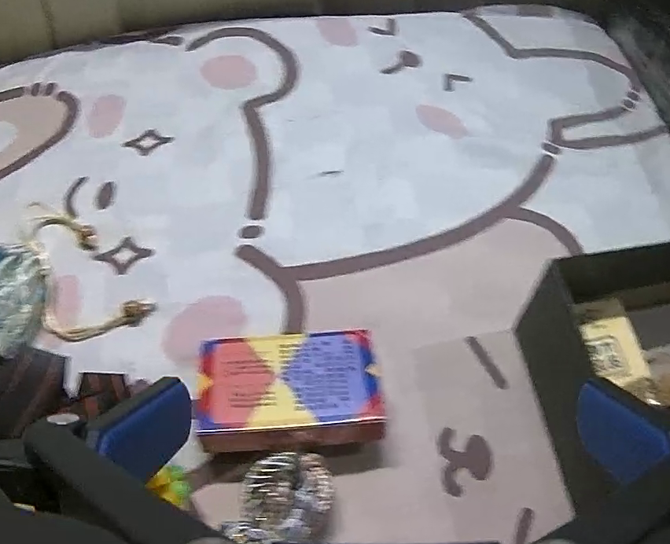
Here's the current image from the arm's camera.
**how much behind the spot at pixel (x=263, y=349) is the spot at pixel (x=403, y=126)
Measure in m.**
About 0.113m.

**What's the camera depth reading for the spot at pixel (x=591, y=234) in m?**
About 0.318m.

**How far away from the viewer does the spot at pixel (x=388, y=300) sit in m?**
About 0.289m.

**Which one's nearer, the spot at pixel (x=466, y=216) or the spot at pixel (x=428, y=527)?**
The spot at pixel (x=428, y=527).

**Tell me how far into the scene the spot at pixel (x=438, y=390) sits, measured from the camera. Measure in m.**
About 0.265m.

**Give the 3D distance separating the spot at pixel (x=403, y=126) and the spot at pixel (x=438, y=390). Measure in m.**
About 0.199m.

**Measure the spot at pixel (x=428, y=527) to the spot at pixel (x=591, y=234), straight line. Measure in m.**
About 0.228m.

